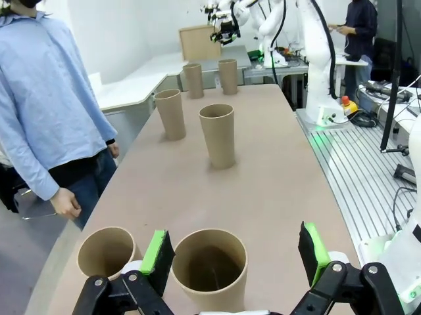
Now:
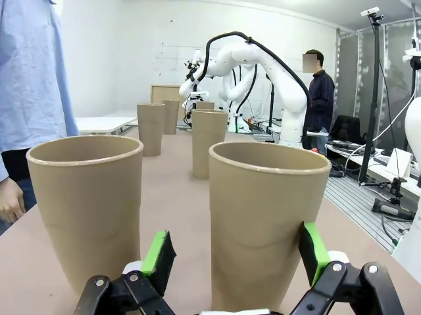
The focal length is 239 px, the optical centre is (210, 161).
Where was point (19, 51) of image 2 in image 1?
[31, 90]
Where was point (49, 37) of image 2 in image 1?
[53, 59]
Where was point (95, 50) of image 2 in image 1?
[115, 8]
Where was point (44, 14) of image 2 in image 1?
[41, 40]
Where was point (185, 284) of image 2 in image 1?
hidden
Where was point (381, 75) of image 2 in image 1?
out of view
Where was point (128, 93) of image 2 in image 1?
[160, 37]
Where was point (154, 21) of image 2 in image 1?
out of view
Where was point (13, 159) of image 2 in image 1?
[59, 172]
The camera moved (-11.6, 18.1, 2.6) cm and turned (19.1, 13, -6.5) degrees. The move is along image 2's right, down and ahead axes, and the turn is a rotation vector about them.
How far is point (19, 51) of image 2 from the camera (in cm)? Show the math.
In image 1: (31, 90)
Lens distortion: too large to triangulate
Estimated depth ≈ 43.0 cm
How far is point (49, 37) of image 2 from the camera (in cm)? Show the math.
In image 1: (53, 59)
Lens distortion: too large to triangulate
Estimated depth ≈ 53.0 cm
